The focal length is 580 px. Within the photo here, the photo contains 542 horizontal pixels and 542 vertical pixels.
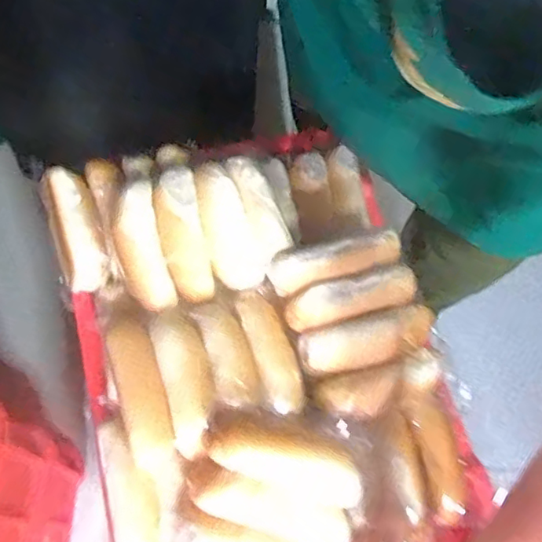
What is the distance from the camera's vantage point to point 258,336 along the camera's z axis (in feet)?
1.804

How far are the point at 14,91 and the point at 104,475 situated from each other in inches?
20.51

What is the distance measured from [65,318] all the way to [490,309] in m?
0.757

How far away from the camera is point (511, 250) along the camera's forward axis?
60.8 centimetres

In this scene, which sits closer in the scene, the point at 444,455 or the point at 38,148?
the point at 444,455

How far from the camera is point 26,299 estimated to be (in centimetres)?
100.3

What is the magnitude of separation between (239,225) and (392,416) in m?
0.243

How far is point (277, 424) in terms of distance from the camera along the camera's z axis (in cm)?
49.0

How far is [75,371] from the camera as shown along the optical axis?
100.3cm

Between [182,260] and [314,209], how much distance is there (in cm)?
17.3

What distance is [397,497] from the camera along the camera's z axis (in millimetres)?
528

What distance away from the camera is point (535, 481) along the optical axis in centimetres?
31.2

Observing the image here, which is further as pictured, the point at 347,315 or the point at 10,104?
the point at 10,104

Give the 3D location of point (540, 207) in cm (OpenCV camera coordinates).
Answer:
(24.8, -5.8, 53.3)

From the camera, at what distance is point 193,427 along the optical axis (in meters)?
0.498

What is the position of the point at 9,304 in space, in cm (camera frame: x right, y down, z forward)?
(-45.6, 5.9, 100.1)

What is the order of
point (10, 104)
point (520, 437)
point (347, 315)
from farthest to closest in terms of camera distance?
point (520, 437) → point (10, 104) → point (347, 315)

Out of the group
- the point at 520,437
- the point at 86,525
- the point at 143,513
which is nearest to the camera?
the point at 143,513

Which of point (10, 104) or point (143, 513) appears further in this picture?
point (10, 104)

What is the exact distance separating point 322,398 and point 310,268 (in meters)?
0.125

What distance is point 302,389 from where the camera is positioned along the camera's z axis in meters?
0.530

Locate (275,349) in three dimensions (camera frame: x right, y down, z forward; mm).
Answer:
(4, 75, 547)

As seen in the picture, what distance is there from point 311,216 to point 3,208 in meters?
0.668
